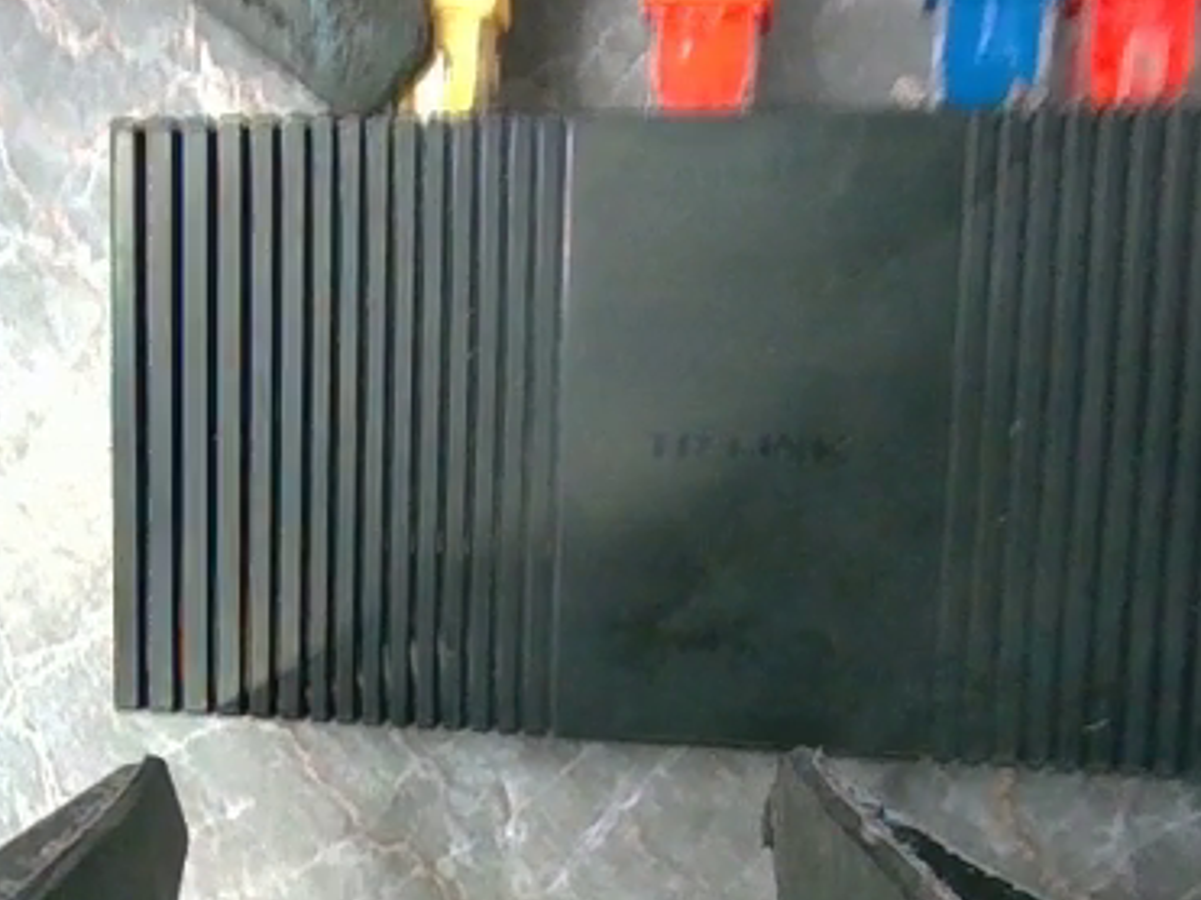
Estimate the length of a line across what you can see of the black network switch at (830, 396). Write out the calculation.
Real span ≈ 6.4 cm
Edge pixels: (828, 110), (833, 751)
Span in pixels = √((833 - 828)² + (751 - 110)²) = 641 px
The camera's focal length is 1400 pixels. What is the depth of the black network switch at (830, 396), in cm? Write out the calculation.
Distance = focal length × real span / span in pixels = 1400 × 6.4 / 641 = 14.0 cm
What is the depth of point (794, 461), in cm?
14.2
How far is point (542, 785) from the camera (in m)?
0.177
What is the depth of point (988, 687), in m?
0.141
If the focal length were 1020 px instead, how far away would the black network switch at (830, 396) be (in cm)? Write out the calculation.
Distance = focal length × real span / span in pixels = 1020 × 6.4 / 641 = 10.2 cm
